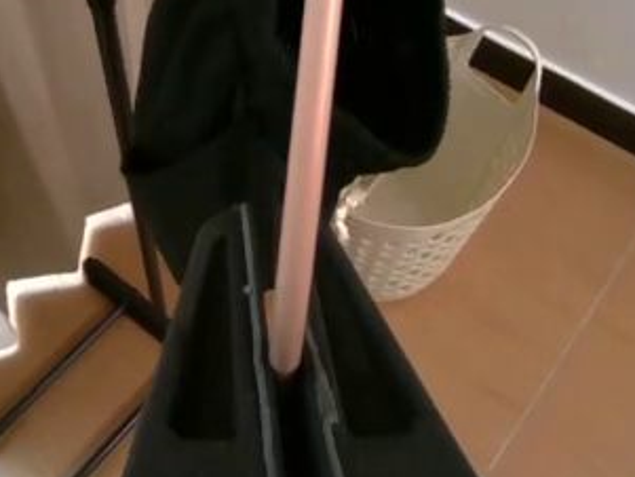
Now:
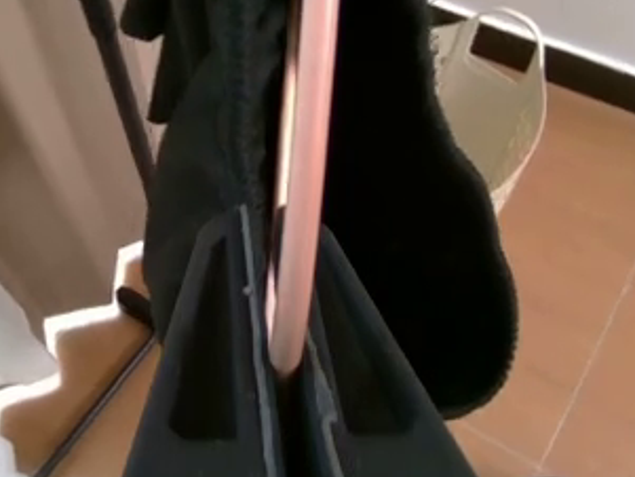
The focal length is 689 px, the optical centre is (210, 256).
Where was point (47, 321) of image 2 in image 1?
[10, 285]
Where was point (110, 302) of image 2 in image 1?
[76, 271]
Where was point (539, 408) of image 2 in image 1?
[487, 427]
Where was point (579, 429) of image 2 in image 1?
[523, 451]
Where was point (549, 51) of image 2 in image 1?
[546, 74]
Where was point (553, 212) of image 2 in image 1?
[527, 234]
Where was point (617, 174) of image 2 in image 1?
[593, 204]
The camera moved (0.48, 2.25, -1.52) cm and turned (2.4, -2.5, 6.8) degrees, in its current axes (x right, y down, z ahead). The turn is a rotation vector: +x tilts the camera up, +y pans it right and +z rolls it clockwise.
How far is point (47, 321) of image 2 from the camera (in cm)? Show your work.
In image 1: (10, 285)
Lens distortion: small
Corrected for the turn = (10, 285) rotated by (-2.4, 2.5, -6.8) degrees = (48, 335)
Disparity in y = 335 - 321 = 14 px
Pixels from centre = 335 - 256 = 79 px
Depth = (focal length * move down - pixels from centre * move ahead) / disparity = (689 * 2.25 - 79 * (-1.52)) / 14 = (1550.25 - (-120.08)) / 14 = 1670.33 / 14 = 119.3 cm
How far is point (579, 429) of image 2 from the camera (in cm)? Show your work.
In image 1: (523, 451)
Lens distortion: small
Corrected for the turn = (523, 451) rotated by (-2.4, 2.5, -6.8) degrees = (588, 445)
Disparity in y = 445 - 429 = 16 px
Pixels from centre = 445 - 256 = 189 px
Depth = (focal length * move down - pixels from centre * move ahead) / disparity = (689 * 2.25 - 189 * (-1.52)) / 16 = (1550.25 - (-287.28)) / 16 = 1837.53 / 16 = 114.8 cm
